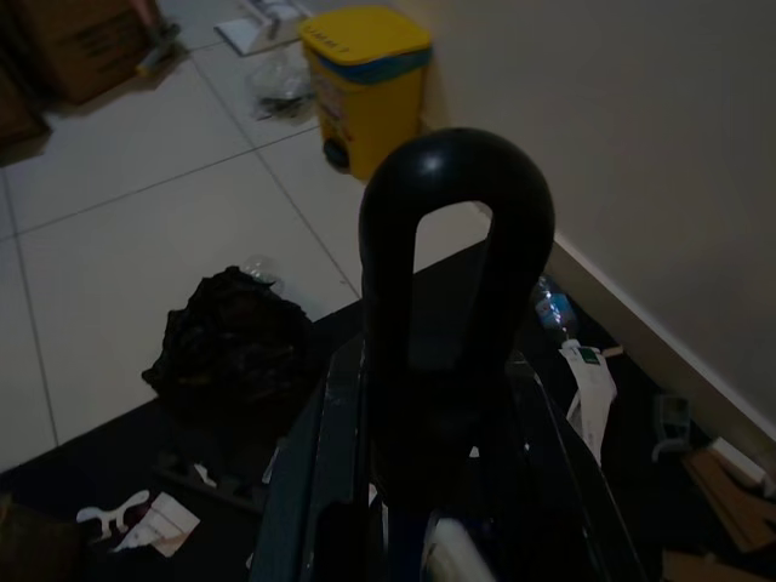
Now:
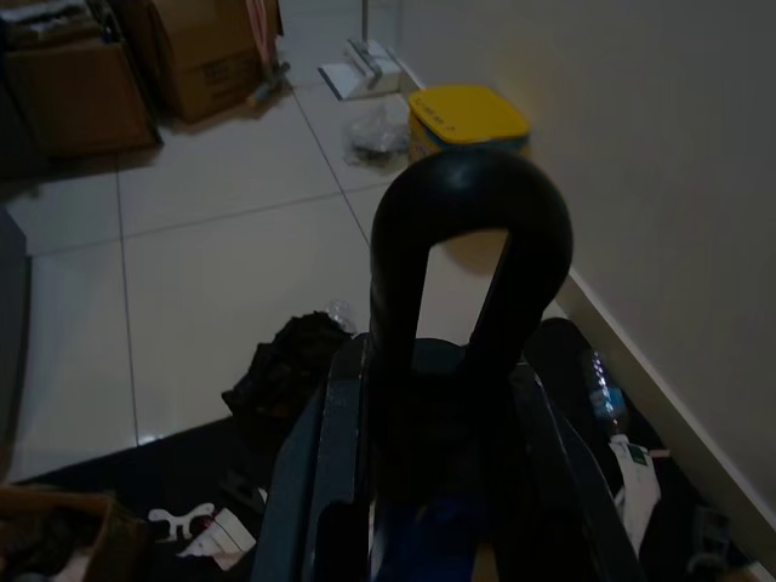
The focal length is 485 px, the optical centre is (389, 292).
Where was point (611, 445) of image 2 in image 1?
[562, 351]
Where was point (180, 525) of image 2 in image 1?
[112, 520]
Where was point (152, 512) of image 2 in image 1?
[80, 512]
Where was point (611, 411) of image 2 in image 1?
[559, 319]
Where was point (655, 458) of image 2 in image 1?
[608, 357]
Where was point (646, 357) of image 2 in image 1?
[586, 255]
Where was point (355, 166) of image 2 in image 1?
[265, 120]
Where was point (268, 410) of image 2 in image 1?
[189, 380]
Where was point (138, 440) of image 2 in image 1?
[58, 442]
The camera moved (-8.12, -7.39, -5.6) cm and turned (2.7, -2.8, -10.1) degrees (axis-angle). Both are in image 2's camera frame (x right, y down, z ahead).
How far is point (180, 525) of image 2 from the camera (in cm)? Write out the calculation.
In image 1: (112, 520)
Lens distortion: small
With the camera's turn undone = (112, 520) rotated by (-2.7, 2.8, 10.1) degrees = (100, 491)
Shift in x = 100 − 180 = -80 px
Pixels from centre = 100 − 389 = -289 px
Depth = (focal length × move right − pixels from centre × move ahead) ÷ shift = (485 × (-8.12) − (-289) × (-5.6)) ÷ (-80) = (-3938.2 − 1618.4) ÷ (-80) = -5556.6 ÷ (-80) = 69.5 cm
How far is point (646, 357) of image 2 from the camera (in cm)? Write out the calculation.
In image 1: (586, 255)
Lens distortion: small
With the camera's turn undone = (586, 255) rotated by (-2.7, 2.8, 10.1) degrees = (615, 315)
Shift in y = 315 − 357 = -42 px
Pixels from centre = 315 − 292 = 23 px
Depth = (focal length × move down − pixels from centre × move ahead) ÷ shift = (485 × (-7.39) − 23 × (-5.6)) ÷ (-42) = (-3584.15 − (-128.8)) ÷ (-42) = -3455.35 ÷ (-42) = 82.3 cm
